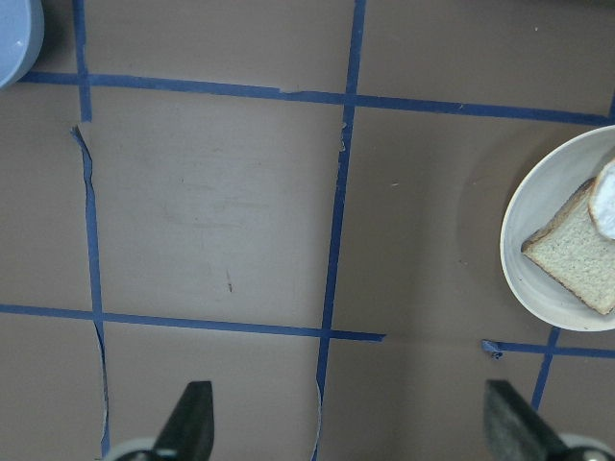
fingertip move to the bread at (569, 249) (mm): right by 230, up by 12, forward by 265
